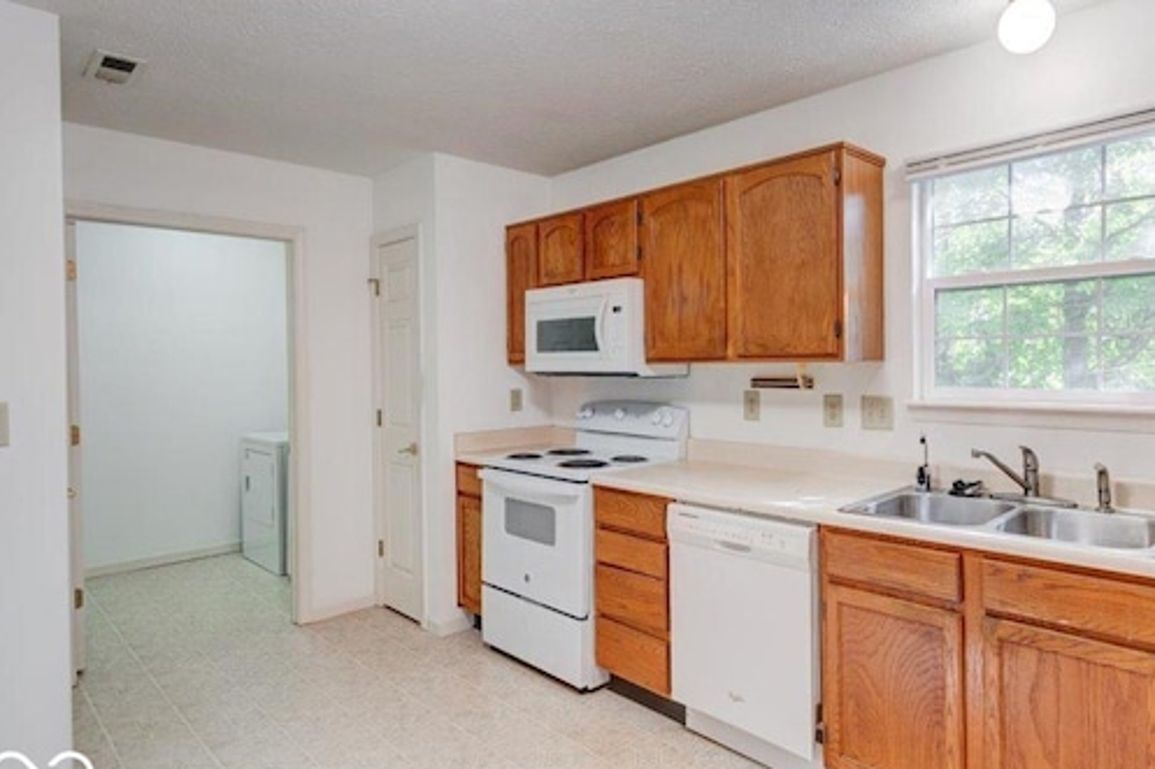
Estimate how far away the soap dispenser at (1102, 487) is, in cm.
211.5
